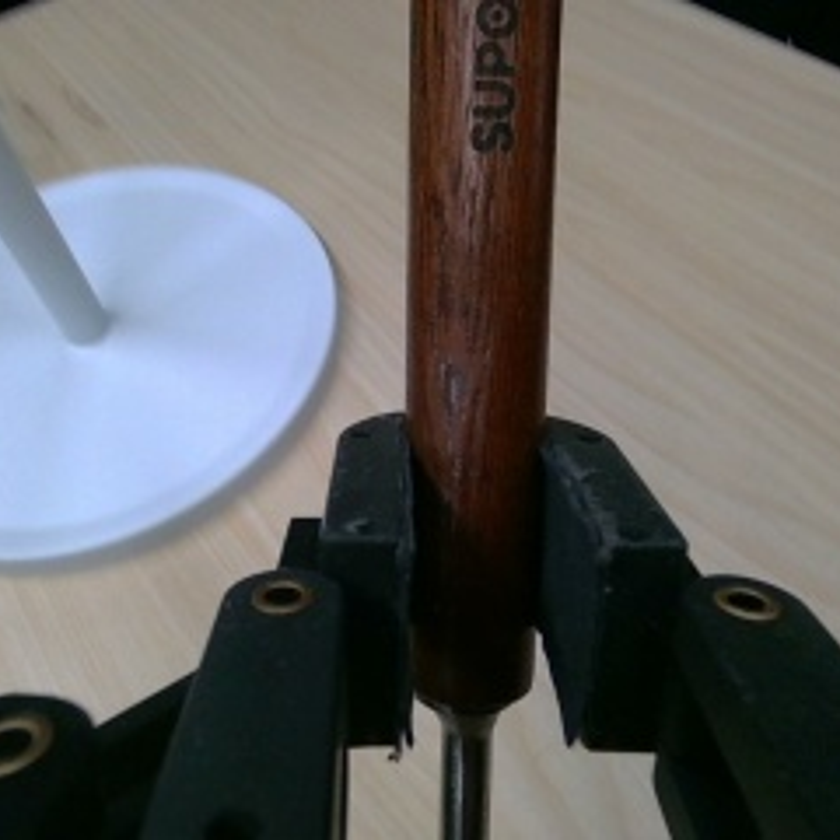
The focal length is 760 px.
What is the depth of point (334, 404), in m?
0.30
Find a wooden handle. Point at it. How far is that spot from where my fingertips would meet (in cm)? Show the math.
Where the fingertips would meet: pixel (454, 464), depth ≈ 11.2 cm
Wooden handle: pixel (484, 43), depth ≈ 7.4 cm
Forward = object depth - fingertip depth = 7.4 - 11.2 = -3.8 cm
Right of the fingertips ≈ 0.0 cm
Down from the fingertips ≈ -4.3 cm
Distance = sqrt(forward^2 + right^2 + down^2) = sqrt((-3.8)^2 + 0.0^2 + (-4.3)^2) = 5.7 cm
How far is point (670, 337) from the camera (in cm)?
30.0
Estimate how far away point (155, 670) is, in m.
0.24
